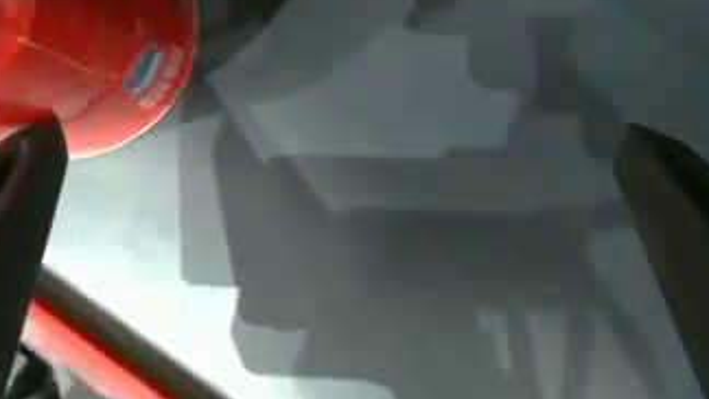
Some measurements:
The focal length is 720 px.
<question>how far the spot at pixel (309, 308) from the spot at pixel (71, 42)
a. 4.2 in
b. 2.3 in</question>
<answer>a. 4.2 in</answer>
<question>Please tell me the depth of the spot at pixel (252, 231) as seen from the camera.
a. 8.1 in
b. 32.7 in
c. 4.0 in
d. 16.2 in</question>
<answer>a. 8.1 in</answer>
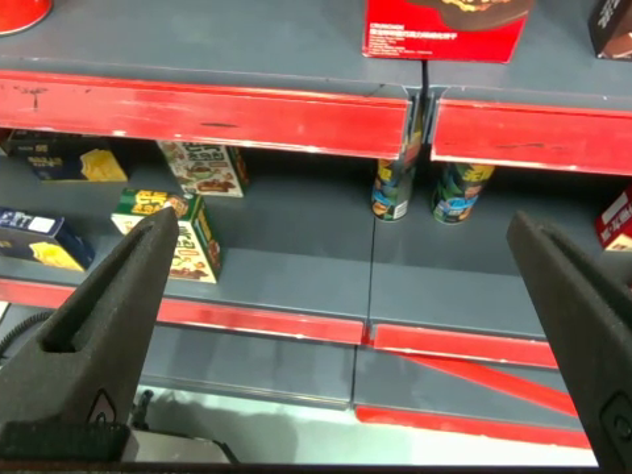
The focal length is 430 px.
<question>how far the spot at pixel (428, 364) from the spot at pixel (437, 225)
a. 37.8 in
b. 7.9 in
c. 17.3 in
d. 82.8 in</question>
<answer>c. 17.3 in</answer>
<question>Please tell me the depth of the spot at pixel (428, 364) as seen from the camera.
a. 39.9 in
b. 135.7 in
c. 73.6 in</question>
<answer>a. 39.9 in</answer>
